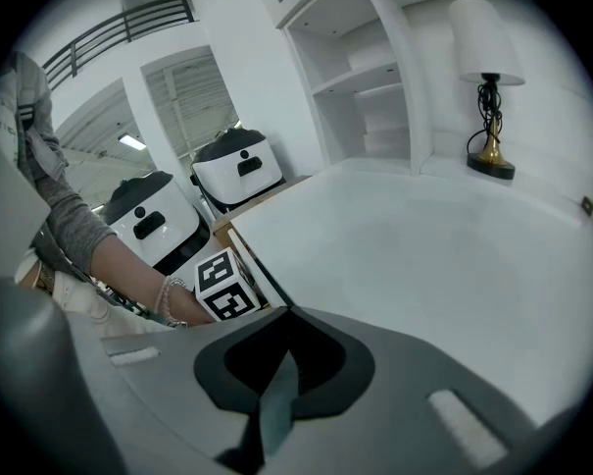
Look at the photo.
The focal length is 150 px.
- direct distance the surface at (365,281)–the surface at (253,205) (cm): 63.5
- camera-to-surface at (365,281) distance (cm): 13.2
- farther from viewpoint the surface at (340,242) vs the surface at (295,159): surface at (295,159)
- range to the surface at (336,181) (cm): 36.0
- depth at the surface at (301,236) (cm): 21.9
